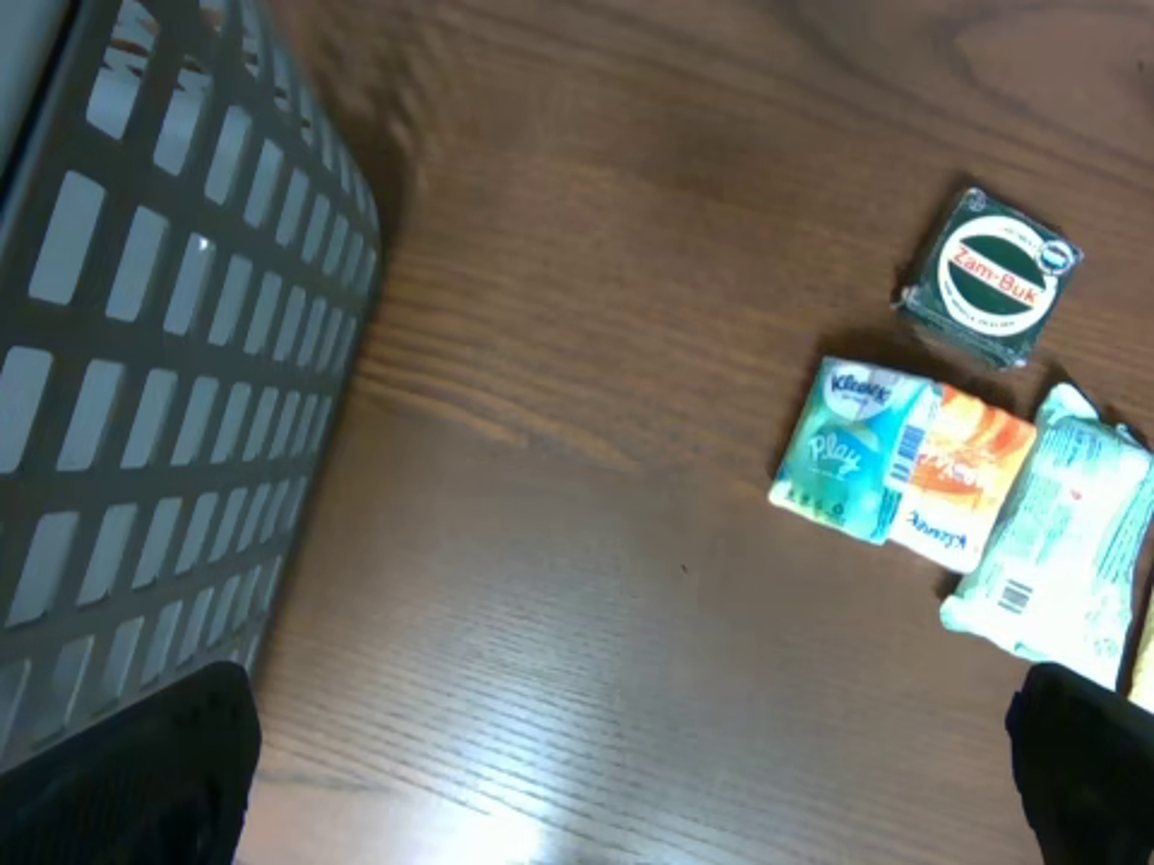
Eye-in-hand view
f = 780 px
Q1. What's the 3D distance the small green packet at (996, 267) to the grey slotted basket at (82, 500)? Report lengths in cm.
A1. approximately 36.1 centimetres

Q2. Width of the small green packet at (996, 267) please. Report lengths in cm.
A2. approximately 6.2 centimetres

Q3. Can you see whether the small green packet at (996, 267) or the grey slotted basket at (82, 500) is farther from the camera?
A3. the small green packet

